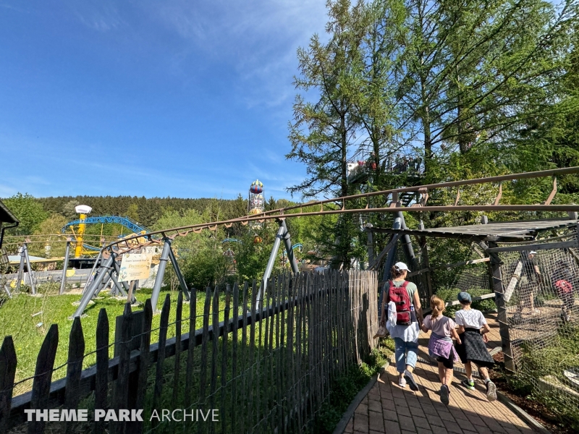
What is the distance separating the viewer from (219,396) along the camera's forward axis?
196 cm

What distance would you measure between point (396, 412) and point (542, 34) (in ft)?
37.9

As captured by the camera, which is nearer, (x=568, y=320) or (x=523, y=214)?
(x=568, y=320)

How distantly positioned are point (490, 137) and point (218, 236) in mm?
14938

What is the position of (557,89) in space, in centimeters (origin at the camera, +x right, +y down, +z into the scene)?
(792, -378, 849)

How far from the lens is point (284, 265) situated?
16.1m

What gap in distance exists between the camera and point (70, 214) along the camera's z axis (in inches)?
2744

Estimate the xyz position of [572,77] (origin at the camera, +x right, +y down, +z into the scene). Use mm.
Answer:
(8521, -4201, 8664)

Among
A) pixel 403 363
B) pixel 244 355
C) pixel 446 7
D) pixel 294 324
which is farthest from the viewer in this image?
pixel 446 7

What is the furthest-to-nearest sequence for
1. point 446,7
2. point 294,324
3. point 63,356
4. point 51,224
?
point 51,224
point 446,7
point 63,356
point 294,324

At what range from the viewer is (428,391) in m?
3.81

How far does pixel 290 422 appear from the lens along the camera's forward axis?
2705mm

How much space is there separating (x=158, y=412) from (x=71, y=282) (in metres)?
21.9

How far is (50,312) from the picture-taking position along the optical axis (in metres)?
7.86

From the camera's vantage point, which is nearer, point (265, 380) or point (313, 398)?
point (265, 380)

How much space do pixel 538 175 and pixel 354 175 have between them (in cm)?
1126

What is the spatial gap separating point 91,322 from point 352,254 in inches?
319

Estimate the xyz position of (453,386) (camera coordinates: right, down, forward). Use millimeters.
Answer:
(2306, 2388, 4043)

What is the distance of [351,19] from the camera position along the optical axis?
1089cm

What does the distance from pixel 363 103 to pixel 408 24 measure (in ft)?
12.3

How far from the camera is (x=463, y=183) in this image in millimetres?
2344

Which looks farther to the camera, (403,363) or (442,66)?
(442,66)

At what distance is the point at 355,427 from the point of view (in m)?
2.93
